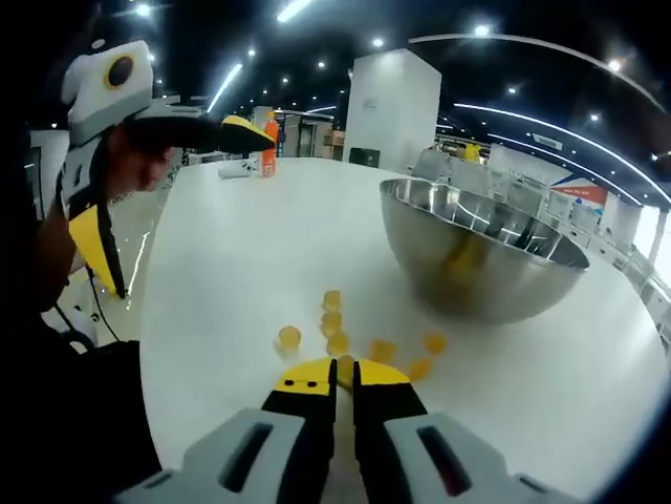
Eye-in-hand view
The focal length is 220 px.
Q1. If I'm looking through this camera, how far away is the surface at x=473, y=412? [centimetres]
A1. ~9.0 cm.

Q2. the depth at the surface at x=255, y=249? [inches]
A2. ~9.5 in.

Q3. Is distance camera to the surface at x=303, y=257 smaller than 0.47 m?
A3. Yes.

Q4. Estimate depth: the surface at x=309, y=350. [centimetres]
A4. ~13.1 cm.

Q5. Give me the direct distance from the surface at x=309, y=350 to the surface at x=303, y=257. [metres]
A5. ~0.120 m.

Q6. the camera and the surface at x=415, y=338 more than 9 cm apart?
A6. Yes.

